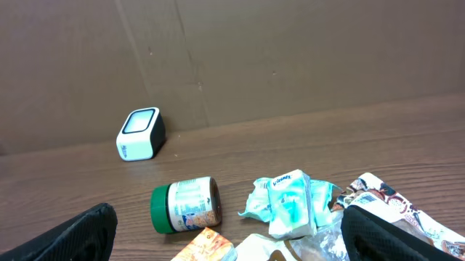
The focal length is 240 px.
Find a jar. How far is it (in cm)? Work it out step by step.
Position in the image: (184, 204)
Endpoints: (180, 181), (189, 231)
Size in the image = √((189 - 180)² + (231 - 181)²) = 51 px
Real size ≈ 6.5 cm
Distance from the camera = focal length · real size / size in the image = 240 · 6.5 / 51 = 30.6 cm
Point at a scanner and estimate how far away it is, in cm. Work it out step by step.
Position in the image: (140, 134)
Endpoints: (117, 138), (165, 131)
Size in the image = √((165 - 117)² + (138 - 131)²) = 49 px
Real size ≈ 11.5 cm
Distance from the camera = focal length · real size / size in the image = 240 · 11.5 / 49 = 56.3 cm
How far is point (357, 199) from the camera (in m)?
0.281
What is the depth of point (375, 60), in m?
0.534
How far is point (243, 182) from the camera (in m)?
0.408
